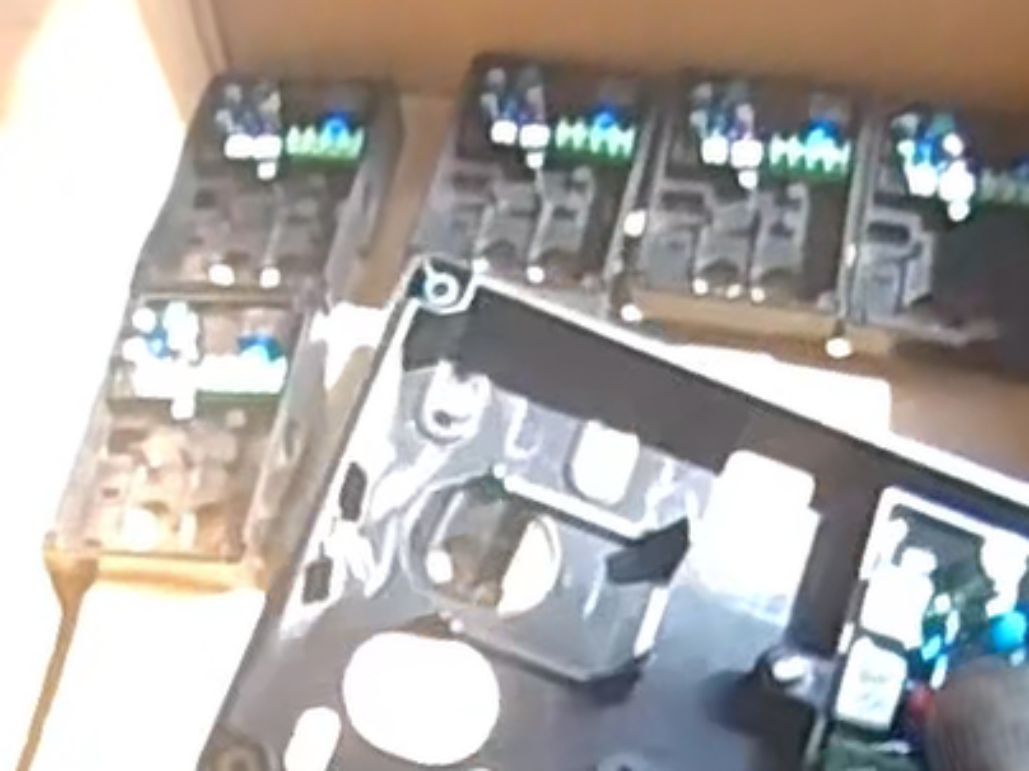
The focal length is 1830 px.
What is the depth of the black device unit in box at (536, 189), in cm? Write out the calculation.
Opposite edges: (572, 63), (512, 280)
Actual span ~ 9.5 cm
Span in the image = sqrt((572 - 512)**2 + (280 - 63)**2) = 225 px
Distance from the camera = focal length * actual span / span in the image = 1830 * 9.5 / 225 = 77.3 cm
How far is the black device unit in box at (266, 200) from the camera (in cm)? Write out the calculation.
Opposite edges: (134, 294), (395, 90)
Actual span ~ 13.9 cm
Span in the image = sqrt((395 - 134)**2 + (294 - 90)**2) = 331 px
Distance from the camera = focal length * actual span / span in the image = 1830 * 13.9 / 331 = 76.8 cm
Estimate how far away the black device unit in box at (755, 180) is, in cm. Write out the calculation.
Opposite edges: (757, 78), (726, 301)
Actual span ~ 9.4 cm
Span in the image = sqrt((757 - 726)**2 + (301 - 78)**2) = 225 px
Distance from the camera = focal length * actual span / span in the image = 1830 * 9.4 / 225 = 76.5 cm
